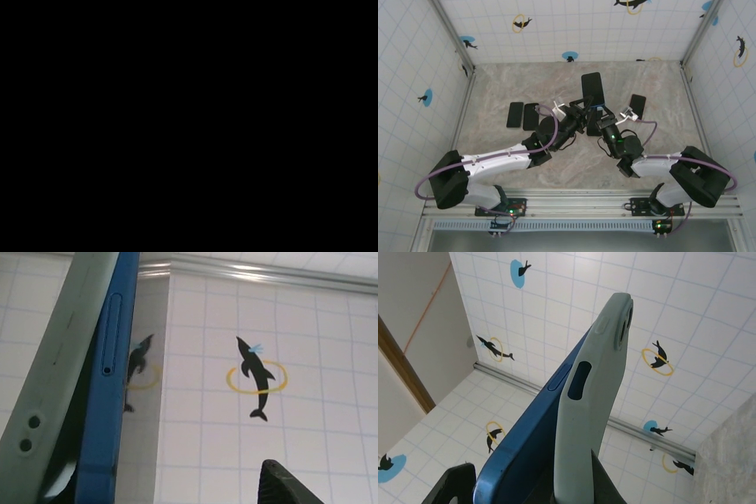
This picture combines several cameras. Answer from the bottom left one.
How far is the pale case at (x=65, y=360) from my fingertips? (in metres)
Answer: 0.047 m
